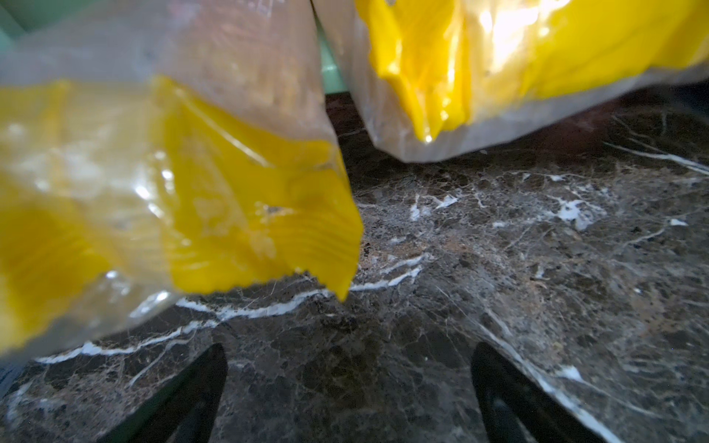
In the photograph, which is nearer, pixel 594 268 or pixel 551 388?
pixel 551 388

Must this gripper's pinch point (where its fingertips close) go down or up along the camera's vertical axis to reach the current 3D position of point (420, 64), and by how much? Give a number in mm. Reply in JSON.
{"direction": "up", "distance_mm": 77}

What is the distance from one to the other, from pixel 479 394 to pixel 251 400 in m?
0.125

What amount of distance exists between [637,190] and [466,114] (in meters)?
0.249

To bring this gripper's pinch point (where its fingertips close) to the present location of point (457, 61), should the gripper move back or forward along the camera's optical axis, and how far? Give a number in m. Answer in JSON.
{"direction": "back", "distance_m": 0.047}

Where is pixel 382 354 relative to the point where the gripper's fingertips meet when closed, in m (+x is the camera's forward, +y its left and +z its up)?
(0.057, -0.022, -0.029)

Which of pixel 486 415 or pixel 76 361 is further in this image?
pixel 76 361

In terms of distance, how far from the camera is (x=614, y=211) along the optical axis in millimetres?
188

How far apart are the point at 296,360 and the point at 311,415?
1.12 inches

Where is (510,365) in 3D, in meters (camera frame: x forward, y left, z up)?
(0.078, -0.051, -0.044)

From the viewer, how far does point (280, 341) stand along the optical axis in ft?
0.534

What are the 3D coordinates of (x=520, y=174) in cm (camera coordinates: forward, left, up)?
(22.0, -15.3, 3.3)

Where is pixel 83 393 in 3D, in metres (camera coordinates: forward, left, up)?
(0.159, 0.169, -0.107)

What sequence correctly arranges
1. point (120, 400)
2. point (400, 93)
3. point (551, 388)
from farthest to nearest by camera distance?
point (120, 400) → point (551, 388) → point (400, 93)

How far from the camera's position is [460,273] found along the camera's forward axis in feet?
0.572

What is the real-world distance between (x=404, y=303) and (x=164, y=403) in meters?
0.134

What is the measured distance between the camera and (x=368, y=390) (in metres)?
0.142

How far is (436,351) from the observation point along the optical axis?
0.489 ft

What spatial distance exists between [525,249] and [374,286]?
0.367 feet

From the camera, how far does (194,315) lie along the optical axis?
0.180 m

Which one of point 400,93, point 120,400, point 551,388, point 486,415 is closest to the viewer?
point 400,93

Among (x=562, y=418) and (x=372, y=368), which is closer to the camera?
(x=562, y=418)

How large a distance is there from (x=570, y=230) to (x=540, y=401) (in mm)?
168

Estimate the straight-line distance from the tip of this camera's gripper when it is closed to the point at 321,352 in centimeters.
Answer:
7.1

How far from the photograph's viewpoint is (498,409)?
82 mm

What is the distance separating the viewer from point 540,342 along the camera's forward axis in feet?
0.477

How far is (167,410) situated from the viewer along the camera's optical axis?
0.065 metres
